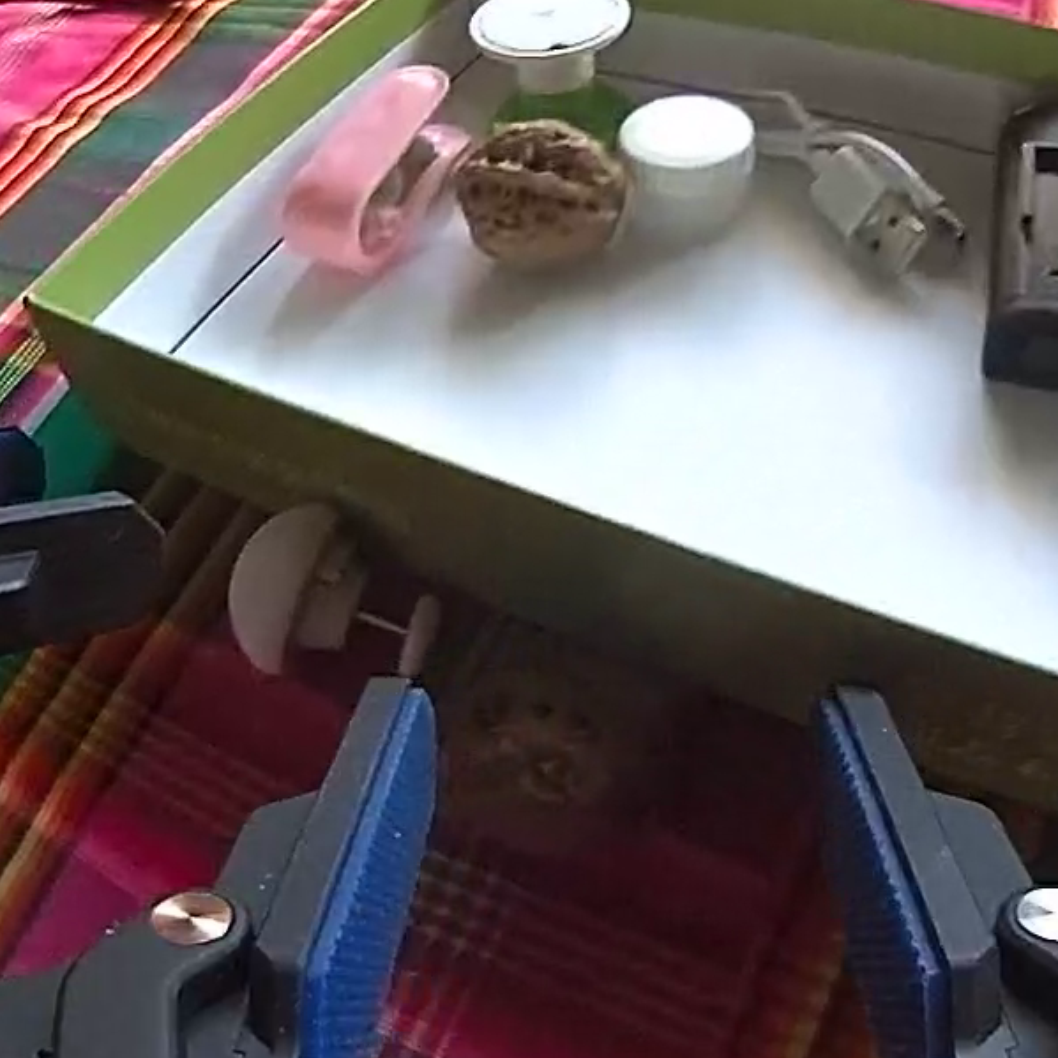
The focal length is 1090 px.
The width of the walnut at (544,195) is 3.1 cm.
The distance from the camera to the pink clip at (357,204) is 20.0 cm.
